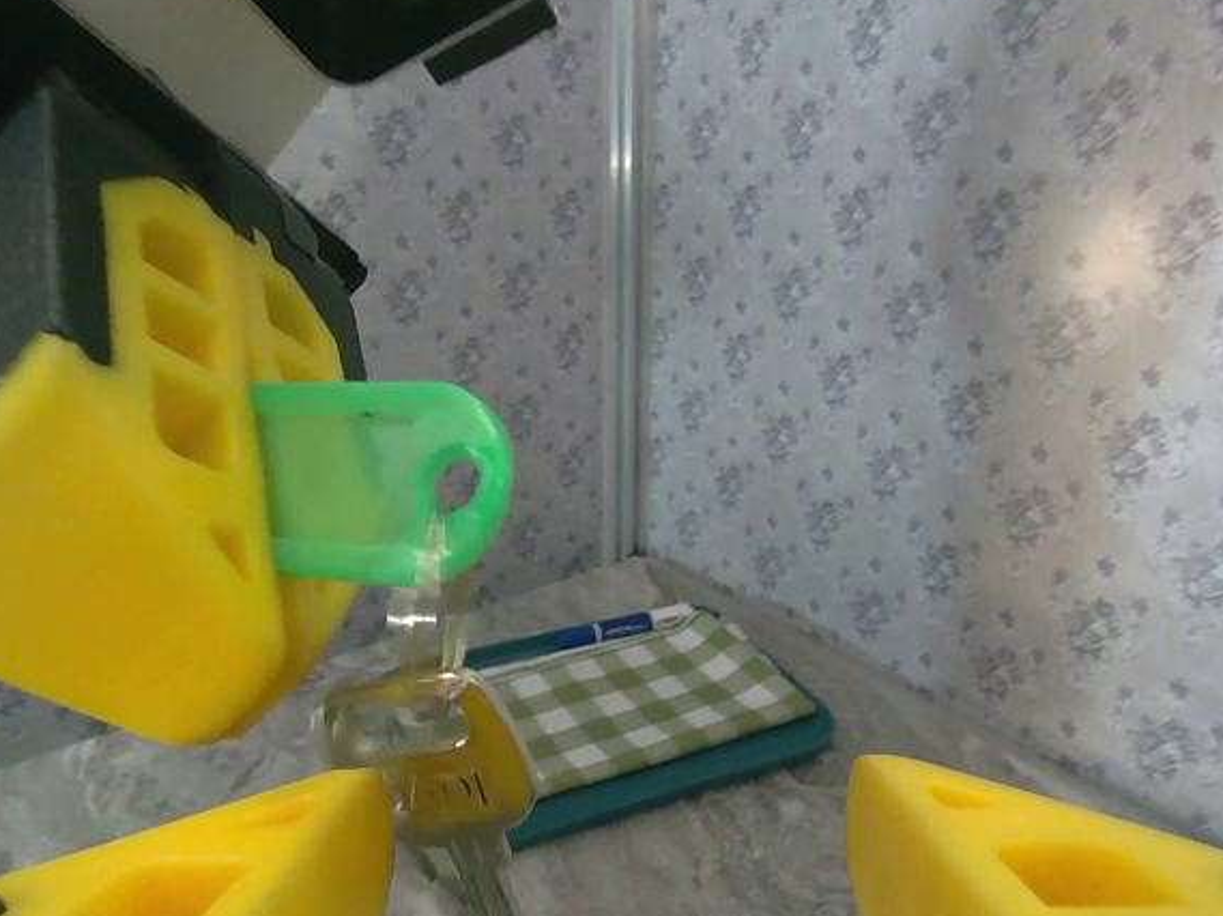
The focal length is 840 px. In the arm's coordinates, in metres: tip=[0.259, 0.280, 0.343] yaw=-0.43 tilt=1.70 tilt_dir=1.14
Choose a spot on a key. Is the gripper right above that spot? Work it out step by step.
Key: at (437, 730)
Where the gripper would land: below the picture
Error right in the picture ≈ -0.020 m
Error up in the picture ≈ 0.004 m
Picture right, in the arm's axes = (cos(yaw), sin(yaw)) = (cos(-0.43), sin(-0.43)) = (0.909, -0.417)
Picture up, in the arm's axes = (-sin(yaw), cos(yaw)) = (0.417, 0.909)
Move = error right × picture right + error up × picture up = -0.020 × (0.909, -0.417) + 0.004 × (0.417, 0.909) = (-0.017, 0.012) m
Goal = tip + move = (0.259, 0.280) + (-0.017, 0.012) = (0.242, 0.292) m
Distance to move = √((-0.017)² + 0.012²) = 0.021 m
Lined up (within 0.02 m)? 0.021 ≥ 0.02, so no
